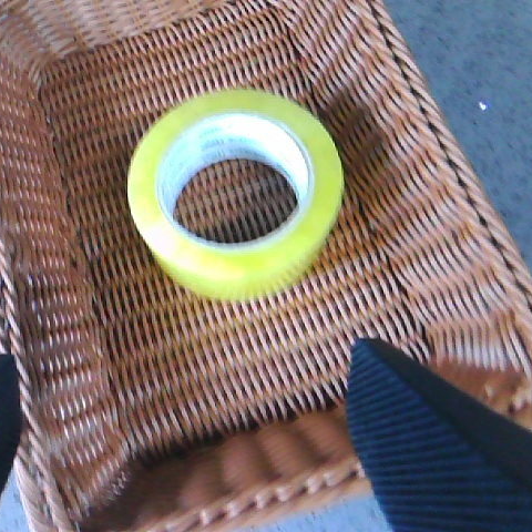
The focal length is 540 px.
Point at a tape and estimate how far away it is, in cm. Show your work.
Pixel: (259, 126)
Edges: (139, 142), (325, 240)
Size in pixels = sqrt((325 - 139)^2 + (240 - 142)^2) = 210 px
Physical size ≈ 11.2 cm
Depth = focal length * physical size / size in pixels = 540 * 11.2 / 210 = 28.8 cm
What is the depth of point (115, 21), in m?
0.369
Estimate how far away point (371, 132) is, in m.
0.305
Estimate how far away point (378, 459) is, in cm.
9.8
